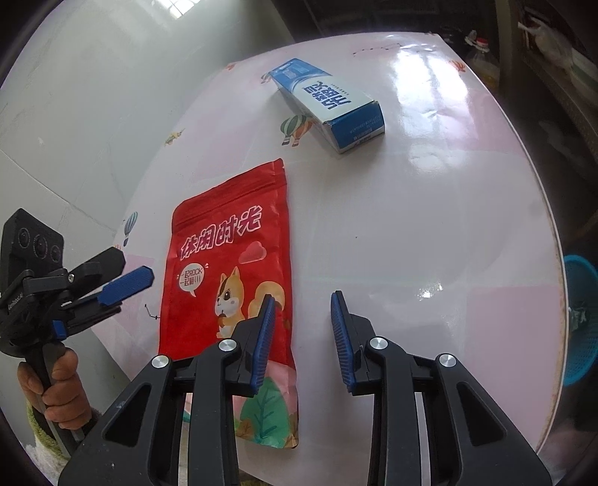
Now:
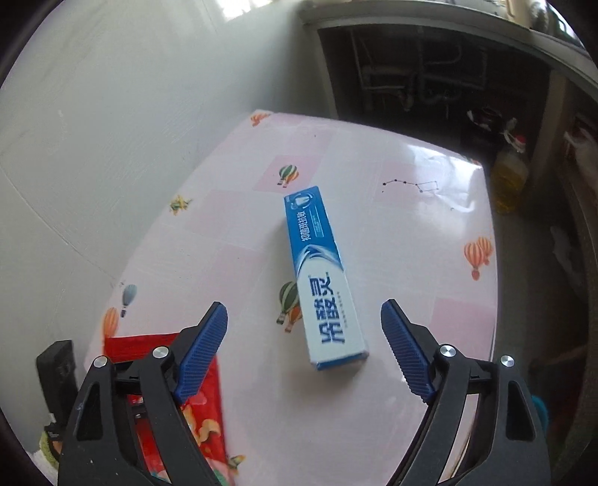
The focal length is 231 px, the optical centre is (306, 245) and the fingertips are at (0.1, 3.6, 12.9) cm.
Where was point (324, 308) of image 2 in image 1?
[323, 94]
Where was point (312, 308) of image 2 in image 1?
[311, 99]
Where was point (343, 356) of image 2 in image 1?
[353, 110]
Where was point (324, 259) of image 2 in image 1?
[313, 77]
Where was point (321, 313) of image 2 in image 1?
[321, 97]
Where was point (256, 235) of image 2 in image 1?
[250, 112]
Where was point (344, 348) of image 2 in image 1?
[353, 105]
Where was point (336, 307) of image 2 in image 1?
[334, 90]
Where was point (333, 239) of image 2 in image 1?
[317, 68]
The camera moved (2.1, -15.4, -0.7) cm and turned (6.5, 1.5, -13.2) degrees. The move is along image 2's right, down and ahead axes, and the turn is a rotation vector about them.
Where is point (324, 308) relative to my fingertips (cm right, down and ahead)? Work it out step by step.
Same point in image 1: (323, 94)
Lens distortion: too large to triangulate
Estimated depth ≈ 18.5 cm
Right of the camera ≈ 1.6 cm
Down from the camera ≈ 5.2 cm
From the fingertips = (right, down, depth) - fingertips = (1.6, 5.2, 18.5) - (0.1, 3.6, 12.9) = (1.5, 1.6, 5.6) cm
Would closing now pinch that exact spot? no
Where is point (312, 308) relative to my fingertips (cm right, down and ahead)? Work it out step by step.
Same point in image 1: (311, 99)
Lens distortion: too large to triangulate
Estimated depth ≈ 18.7 cm
Right of the camera ≈ 0.5 cm
Down from the camera ≈ 5.3 cm
From the fingertips = (right, down, depth) - fingertips = (0.5, 5.3, 18.7) - (0.1, 3.6, 12.9) = (0.4, 1.7, 5.8) cm
Would closing now pinch that exact spot? no
